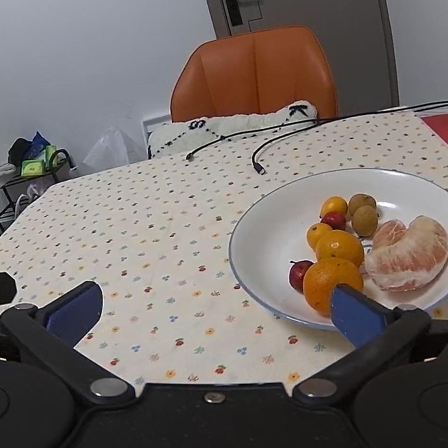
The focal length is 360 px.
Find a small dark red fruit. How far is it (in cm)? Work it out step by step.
Position in the image: (298, 269)
Opposite edges: (292, 287), (303, 260)
Apparent size = √((303 − 292)² + (287 − 260)²) = 29 px
Real size ≈ 2.3 cm
Distance from the camera = focal length × real size / apparent size = 360 × 2.3 / 29 = 28.6 cm
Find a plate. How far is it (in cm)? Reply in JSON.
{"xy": [269, 237], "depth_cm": 33.0}
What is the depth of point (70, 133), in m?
1.945
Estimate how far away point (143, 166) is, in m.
0.639
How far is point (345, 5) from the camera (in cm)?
149.6
